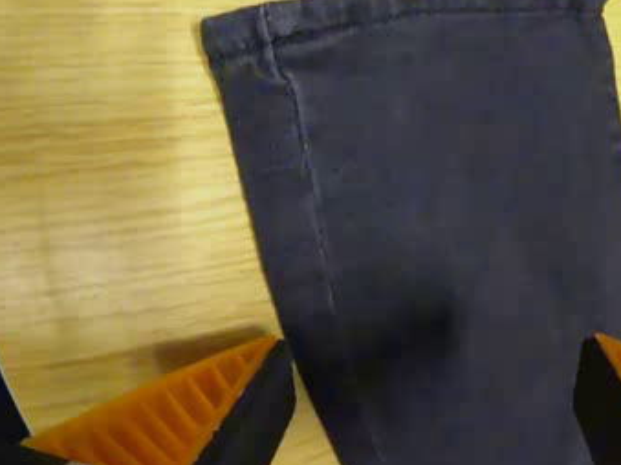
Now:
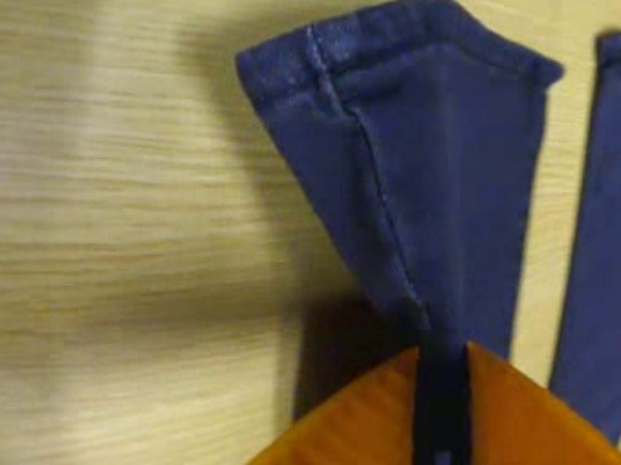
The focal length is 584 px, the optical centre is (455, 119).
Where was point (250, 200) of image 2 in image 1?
moved
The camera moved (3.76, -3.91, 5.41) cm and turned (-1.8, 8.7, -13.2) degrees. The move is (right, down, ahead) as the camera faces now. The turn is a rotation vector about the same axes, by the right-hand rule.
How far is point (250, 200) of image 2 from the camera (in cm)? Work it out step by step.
Same point in image 1: it moved, so can't triangulate
Depth ~ 15.9 cm
